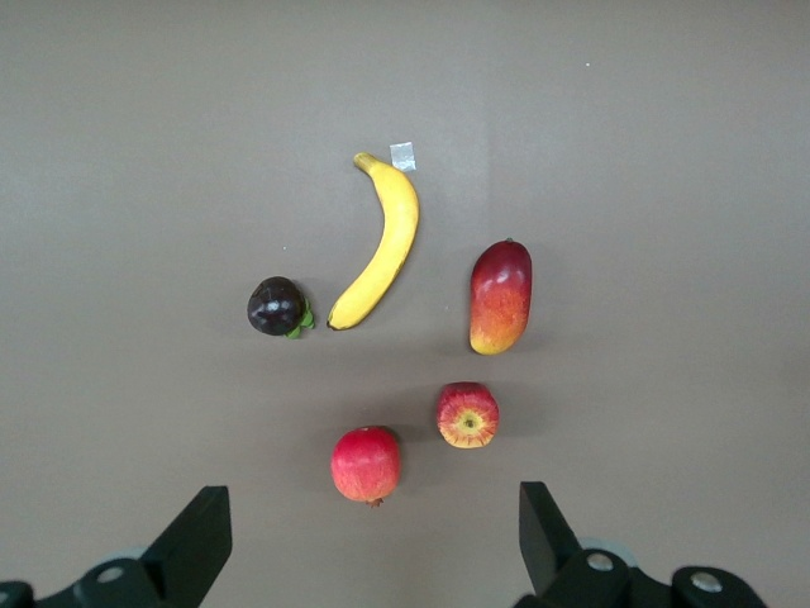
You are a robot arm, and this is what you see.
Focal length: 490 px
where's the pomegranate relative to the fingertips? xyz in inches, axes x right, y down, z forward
(-1.3, 3.5, 13.9)
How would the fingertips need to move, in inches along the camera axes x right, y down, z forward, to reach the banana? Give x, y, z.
(0.0, -7.0, 13.5)
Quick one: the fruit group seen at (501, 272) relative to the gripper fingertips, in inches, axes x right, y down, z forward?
(4.1, -3.9, 12.8)
